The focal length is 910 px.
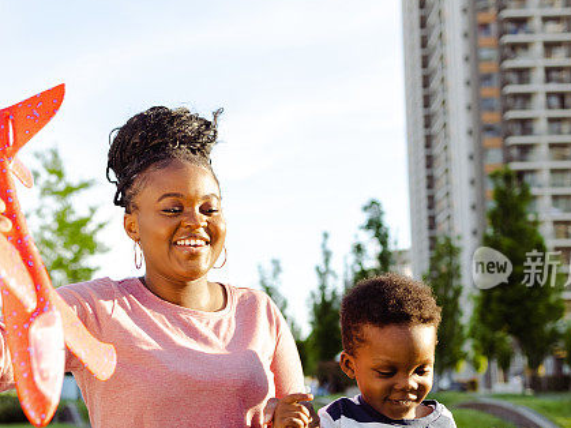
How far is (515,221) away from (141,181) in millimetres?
25851

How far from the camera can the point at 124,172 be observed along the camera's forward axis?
222cm

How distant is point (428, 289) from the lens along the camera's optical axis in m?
2.45

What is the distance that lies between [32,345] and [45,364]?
5cm

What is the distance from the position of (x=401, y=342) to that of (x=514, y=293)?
2495cm

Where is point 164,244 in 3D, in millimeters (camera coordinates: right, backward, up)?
(-276, -2068, -70)

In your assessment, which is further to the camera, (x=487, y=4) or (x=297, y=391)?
(x=487, y=4)

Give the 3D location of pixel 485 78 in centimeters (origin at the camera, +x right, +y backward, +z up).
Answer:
(1541, -7245, 1041)

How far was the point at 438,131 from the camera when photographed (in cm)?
8071

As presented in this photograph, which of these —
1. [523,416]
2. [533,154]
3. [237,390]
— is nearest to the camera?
[237,390]

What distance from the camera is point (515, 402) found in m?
16.4

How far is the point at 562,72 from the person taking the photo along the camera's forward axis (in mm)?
71357

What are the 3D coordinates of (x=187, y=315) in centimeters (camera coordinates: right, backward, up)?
(-23, -208, -23)

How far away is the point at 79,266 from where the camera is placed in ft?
81.3

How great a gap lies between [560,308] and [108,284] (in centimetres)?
3094

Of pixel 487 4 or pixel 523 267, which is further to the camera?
pixel 487 4

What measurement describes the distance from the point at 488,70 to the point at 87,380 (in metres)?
73.2

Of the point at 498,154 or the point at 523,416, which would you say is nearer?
the point at 523,416

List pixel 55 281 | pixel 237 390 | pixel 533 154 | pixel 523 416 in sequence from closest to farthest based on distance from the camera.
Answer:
pixel 237 390 < pixel 523 416 < pixel 55 281 < pixel 533 154

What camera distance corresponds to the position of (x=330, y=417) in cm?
235

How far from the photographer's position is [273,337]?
221 cm

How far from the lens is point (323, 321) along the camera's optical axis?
26.3 metres

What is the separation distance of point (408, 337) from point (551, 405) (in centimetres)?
1540
